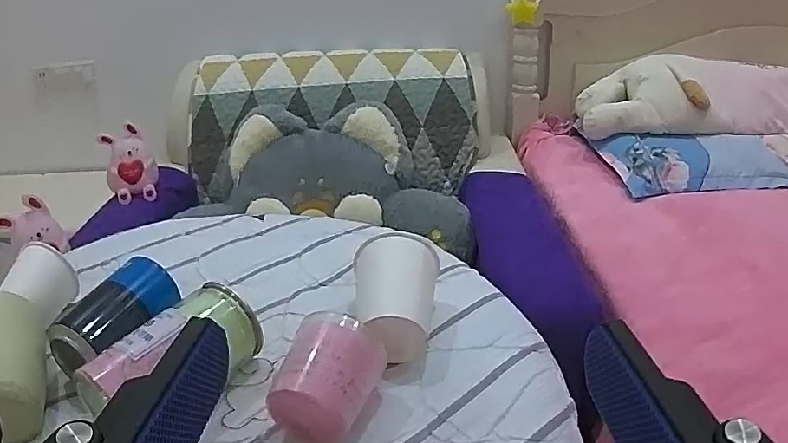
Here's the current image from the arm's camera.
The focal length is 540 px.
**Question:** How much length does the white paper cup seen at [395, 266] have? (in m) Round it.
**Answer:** The longest visible dimension of the white paper cup seen at [395, 266] is 0.10 meters.

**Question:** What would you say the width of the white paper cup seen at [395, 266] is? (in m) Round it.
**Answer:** Width-wise, the white paper cup seen at [395, 266] comes in at 0.06 meters.

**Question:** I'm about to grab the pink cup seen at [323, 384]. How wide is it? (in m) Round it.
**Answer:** The true width of the pink cup seen at [323, 384] is 0.06 meters.

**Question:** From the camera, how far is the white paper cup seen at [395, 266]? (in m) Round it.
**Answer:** The white paper cup seen at [395, 266] has a depth from the camera of 0.40 meters.

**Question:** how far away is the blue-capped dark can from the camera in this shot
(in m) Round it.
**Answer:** The camera is separated from the blue-capped dark can by 0.38 meters.

